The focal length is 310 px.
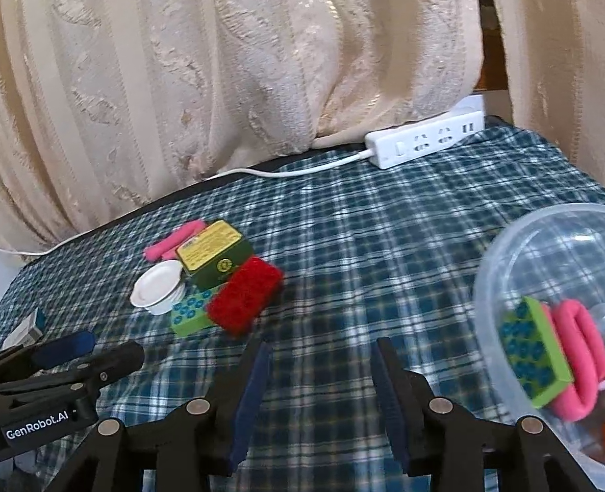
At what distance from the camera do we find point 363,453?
14.0 cm

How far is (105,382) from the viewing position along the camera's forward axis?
13.4cm

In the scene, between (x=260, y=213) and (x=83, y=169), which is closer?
(x=260, y=213)

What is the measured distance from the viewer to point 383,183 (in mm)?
356

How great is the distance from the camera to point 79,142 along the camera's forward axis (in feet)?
1.45

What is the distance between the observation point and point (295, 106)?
391 millimetres

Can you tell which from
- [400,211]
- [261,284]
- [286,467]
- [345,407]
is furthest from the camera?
[400,211]

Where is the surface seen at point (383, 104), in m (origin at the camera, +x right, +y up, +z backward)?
(0.106, 0.193, -0.386)

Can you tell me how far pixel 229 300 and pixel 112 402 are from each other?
14.2cm

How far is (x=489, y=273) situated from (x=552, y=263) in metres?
0.08

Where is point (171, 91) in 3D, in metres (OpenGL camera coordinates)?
(-0.208, 0.244, -0.421)

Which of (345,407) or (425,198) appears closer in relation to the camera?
(345,407)

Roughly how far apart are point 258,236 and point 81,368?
239mm

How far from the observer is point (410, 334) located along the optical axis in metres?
0.19

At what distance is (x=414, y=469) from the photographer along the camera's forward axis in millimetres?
57

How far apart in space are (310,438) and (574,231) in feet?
0.87

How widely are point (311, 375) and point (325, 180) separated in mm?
273

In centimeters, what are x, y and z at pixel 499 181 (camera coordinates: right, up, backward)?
(21.8, 7.6, -29.6)

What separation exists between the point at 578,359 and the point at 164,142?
1.893 ft

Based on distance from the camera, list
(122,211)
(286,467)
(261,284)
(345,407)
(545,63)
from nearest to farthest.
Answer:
(286,467), (345,407), (261,284), (545,63), (122,211)

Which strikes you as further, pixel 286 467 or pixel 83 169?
pixel 83 169

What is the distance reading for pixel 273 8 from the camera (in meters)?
0.30

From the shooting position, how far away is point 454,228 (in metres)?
0.26
